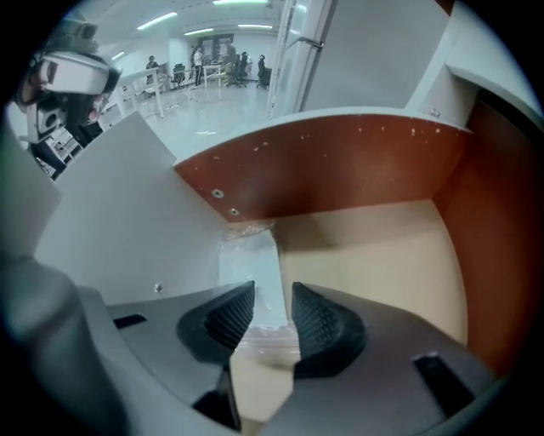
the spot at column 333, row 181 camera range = 3.8 inches
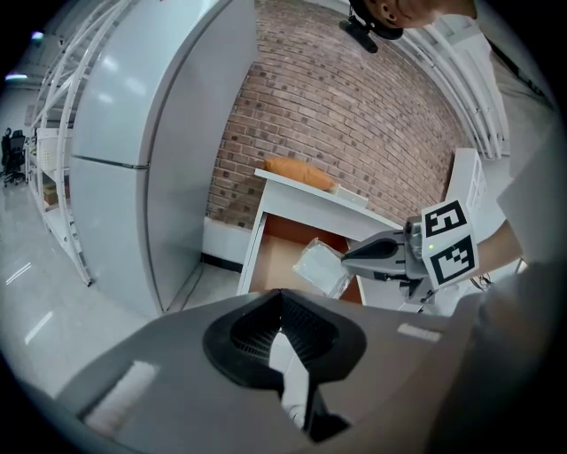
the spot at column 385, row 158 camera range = 31.7 inches
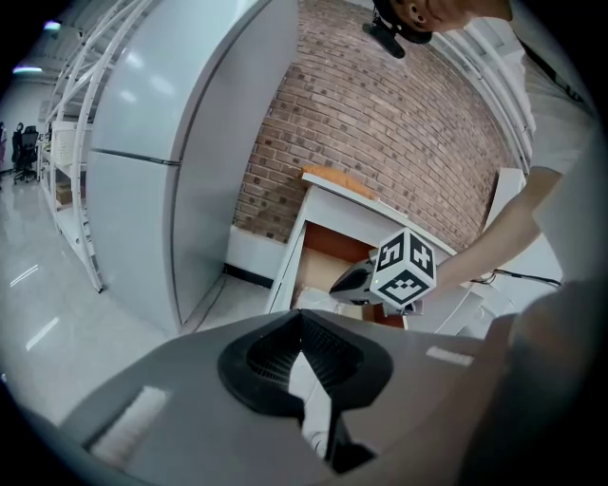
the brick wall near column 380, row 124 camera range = 26.5 inches
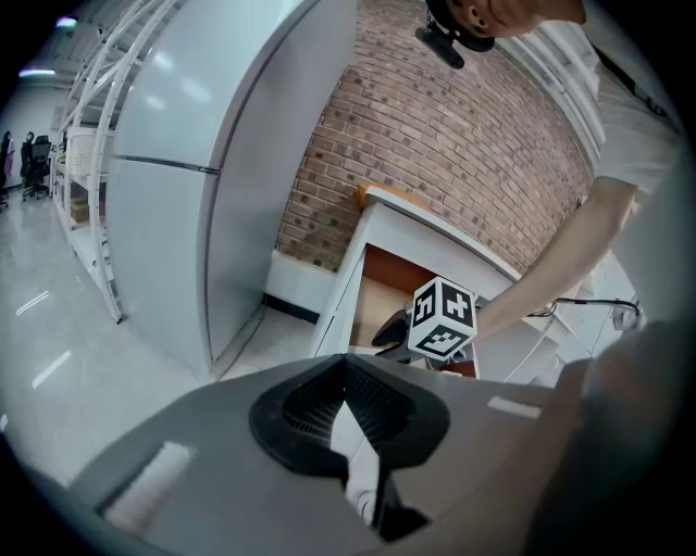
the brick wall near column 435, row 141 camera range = 25.5 inches
